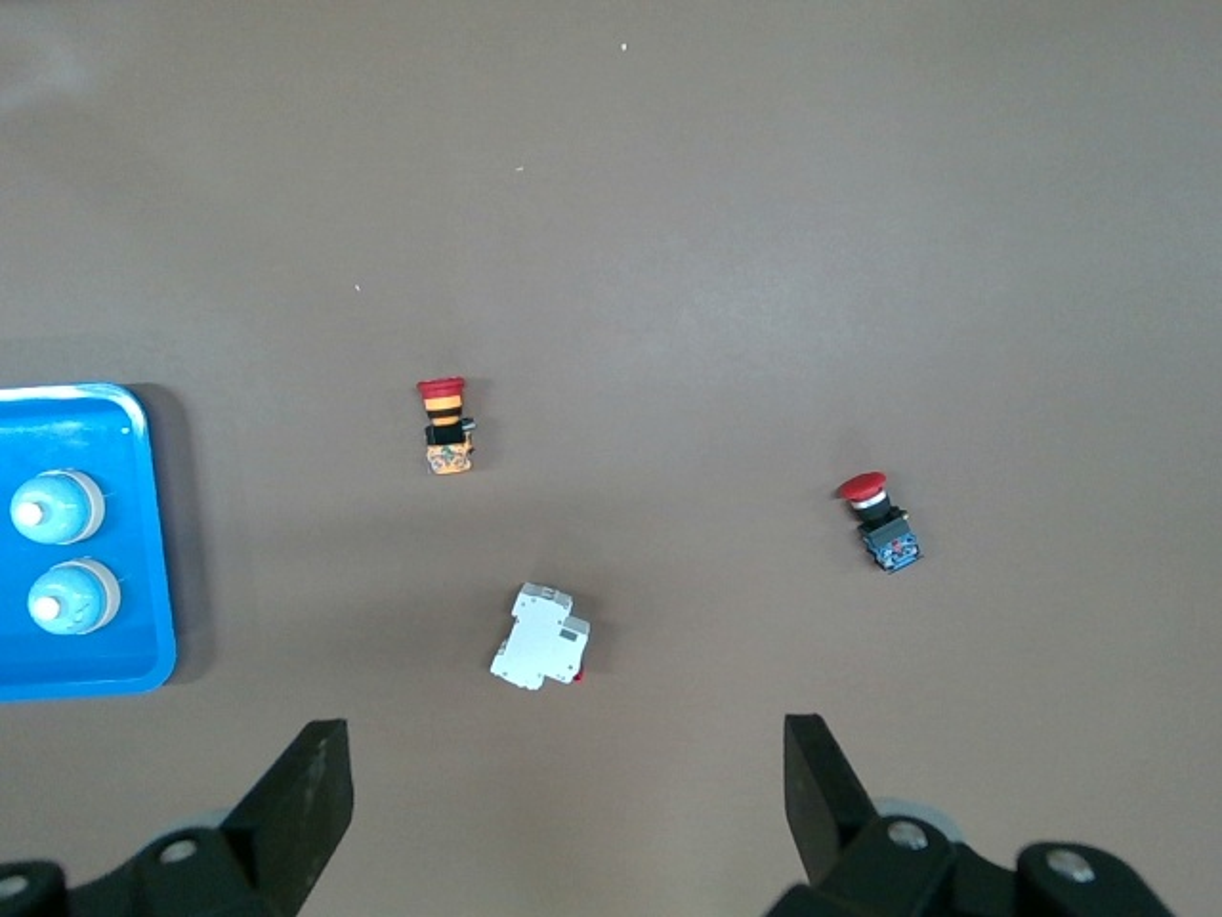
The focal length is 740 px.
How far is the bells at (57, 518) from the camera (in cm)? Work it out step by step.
Actual size: about 6.2 cm
Opposite edges: (57, 470), (57, 545)
Size in the image = 545 - 470 = 75 px
Depth = focal length * actual size / size in the image = 740 * 6.2 / 75 = 61.2 cm
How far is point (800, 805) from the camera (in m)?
0.135
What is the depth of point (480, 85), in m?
0.595
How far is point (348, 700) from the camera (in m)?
0.651
